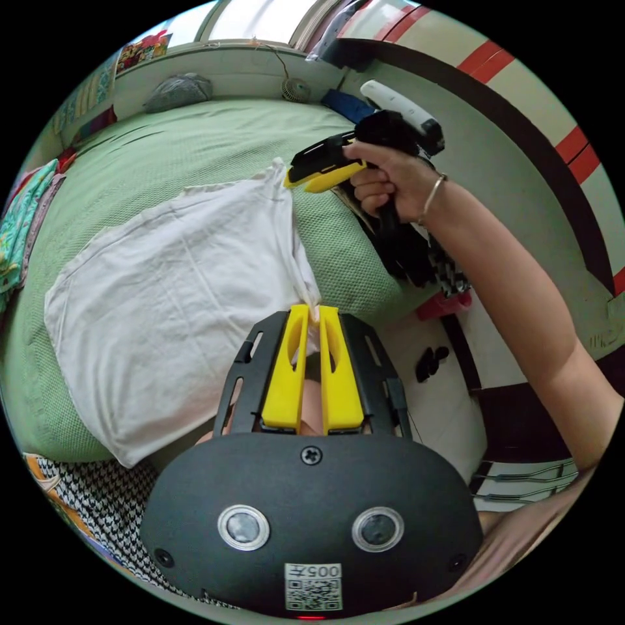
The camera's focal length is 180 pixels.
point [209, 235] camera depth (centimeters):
26
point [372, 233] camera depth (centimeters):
37
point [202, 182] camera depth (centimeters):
28
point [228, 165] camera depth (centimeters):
31
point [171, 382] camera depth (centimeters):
20
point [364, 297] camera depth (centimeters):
33
